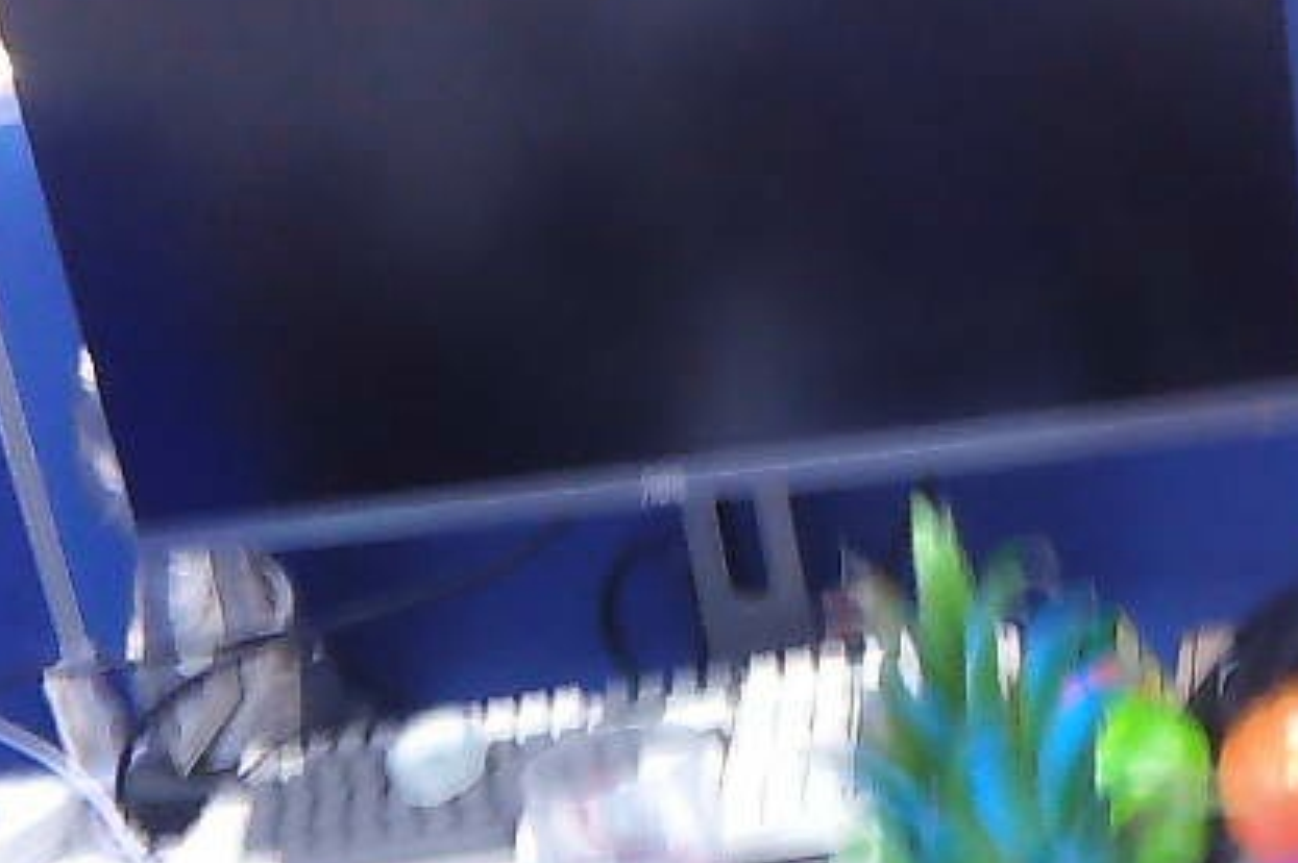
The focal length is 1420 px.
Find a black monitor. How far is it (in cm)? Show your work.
Location: (583, 98)
Opposite edges: (40, 167), (1280, 24)
Size in the image = sqrt((1280 - 40)**2 + (167 - 24)**2) = 1248 px
Real size ~ 60.6 cm
Depth = focal length * real size / size in the image = 1420 * 60.6 / 1248 = 69.0 cm
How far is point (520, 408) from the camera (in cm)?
70.4
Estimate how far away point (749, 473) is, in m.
0.683
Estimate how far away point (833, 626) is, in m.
0.813
